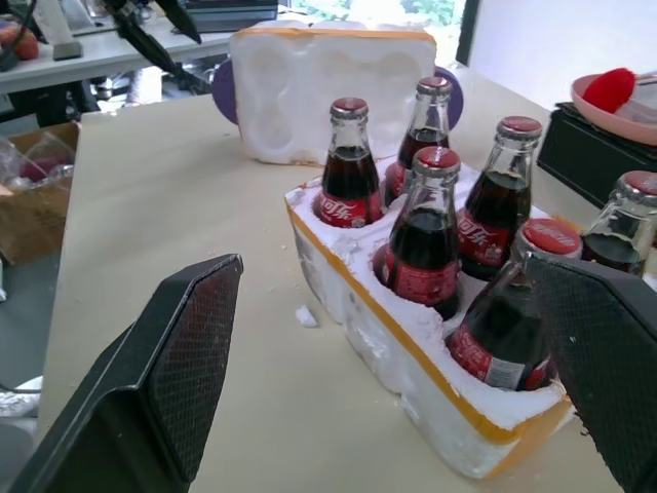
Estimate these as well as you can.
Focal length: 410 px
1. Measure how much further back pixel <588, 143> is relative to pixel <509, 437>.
Approximately 28.8 centimetres.
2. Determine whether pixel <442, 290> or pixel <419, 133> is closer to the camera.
Pixel <442, 290>.
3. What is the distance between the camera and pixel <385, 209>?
Approximately 35.7 centimetres.
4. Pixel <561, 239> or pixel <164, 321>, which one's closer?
Pixel <164, 321>.
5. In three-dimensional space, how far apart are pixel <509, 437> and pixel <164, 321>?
Approximately 19.1 centimetres.
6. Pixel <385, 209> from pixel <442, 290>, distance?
Approximately 11.7 centimetres.
